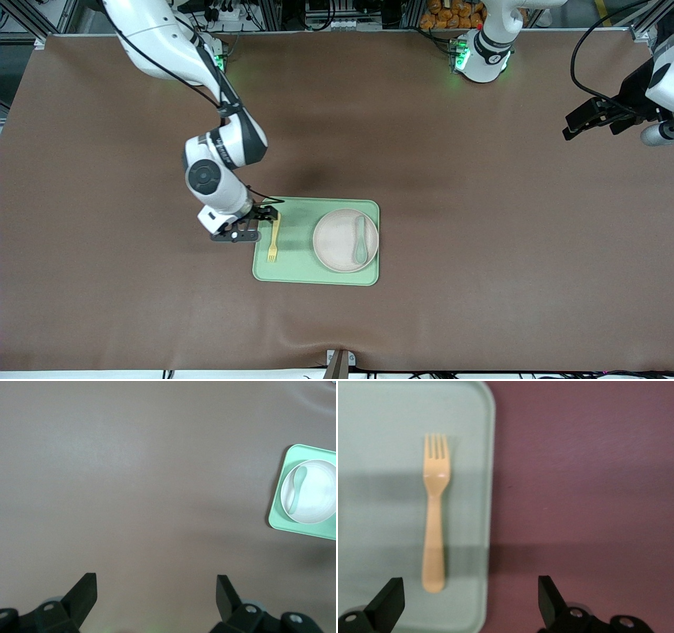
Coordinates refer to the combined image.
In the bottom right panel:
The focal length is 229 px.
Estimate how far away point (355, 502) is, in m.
0.230
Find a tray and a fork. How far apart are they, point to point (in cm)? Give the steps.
Tray: at (366, 443), depth ≈ 22.2 cm
Fork: at (435, 514), depth ≈ 22.3 cm
Offset across the image ≈ 9.7 cm
Depth offset = 22.3 − 22.2 = 0.1 cm
Total distance = √(offset across the image² + depth offset²) = √(9.7² + 0.1²) = 9.7 cm
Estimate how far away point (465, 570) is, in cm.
23.2
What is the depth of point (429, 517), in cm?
22.4
